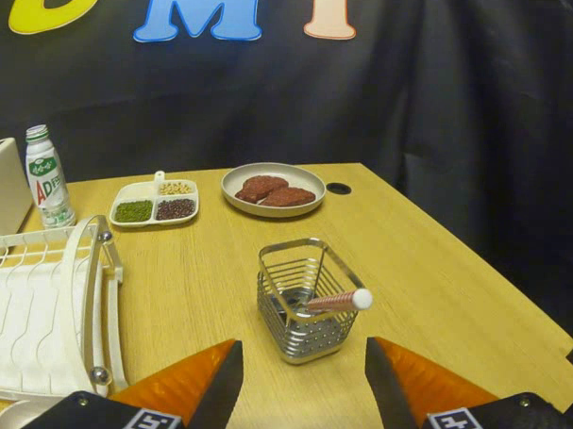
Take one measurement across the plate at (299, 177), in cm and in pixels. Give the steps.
Physical size ~ 20.5 cm
Edge pixels: (223, 189), (325, 189)
Size in the image = 325 - 223 = 102 px
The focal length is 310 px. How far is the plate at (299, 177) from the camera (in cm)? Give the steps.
Distance from the camera = focal length * physical size / size in the image = 310 * 20.5 / 102 = 62.3 cm
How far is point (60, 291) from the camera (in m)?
0.152
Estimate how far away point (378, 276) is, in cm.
41.8
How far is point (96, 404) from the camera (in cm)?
6.3
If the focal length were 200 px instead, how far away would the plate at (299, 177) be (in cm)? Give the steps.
Distance from the camera = focal length * physical size / size in the image = 200 * 20.5 / 102 = 40.2 cm
